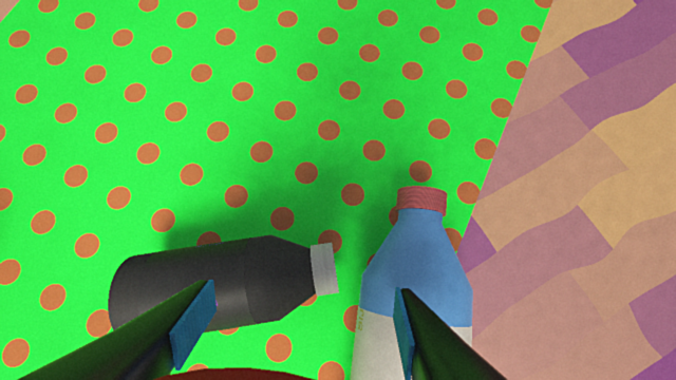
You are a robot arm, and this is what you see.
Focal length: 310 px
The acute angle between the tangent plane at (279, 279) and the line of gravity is 62 deg.
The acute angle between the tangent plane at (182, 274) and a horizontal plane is 19 deg.
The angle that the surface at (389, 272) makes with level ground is 48 deg.
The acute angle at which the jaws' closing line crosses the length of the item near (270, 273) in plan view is 11 deg.
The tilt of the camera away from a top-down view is 14 deg.
